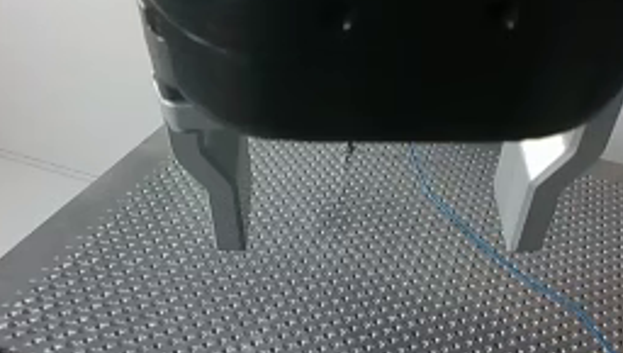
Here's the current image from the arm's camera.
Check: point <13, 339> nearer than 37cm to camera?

No.

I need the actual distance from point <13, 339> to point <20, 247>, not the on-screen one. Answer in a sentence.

From point <13, 339> to point <20, 247> it is 13.6cm.

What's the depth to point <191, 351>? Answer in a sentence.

Along the camera's viewing axis, point <191, 351> is 67.6cm out.

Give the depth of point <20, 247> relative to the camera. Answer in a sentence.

Point <20, 247> sits 77.6cm from the camera.

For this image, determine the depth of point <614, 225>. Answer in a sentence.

In this image, the depth of point <614, 225> is roughly 93.7cm.

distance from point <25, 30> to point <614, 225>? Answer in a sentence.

Point <25, 30> and point <614, 225> are 154.4cm apart.

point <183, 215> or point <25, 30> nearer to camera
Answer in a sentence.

Of point <183, 215> and point <25, 30>, the camera is closer to point <183, 215>.

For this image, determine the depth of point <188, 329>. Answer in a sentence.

From where the picture was taken, point <188, 329> is about 70.0cm away.

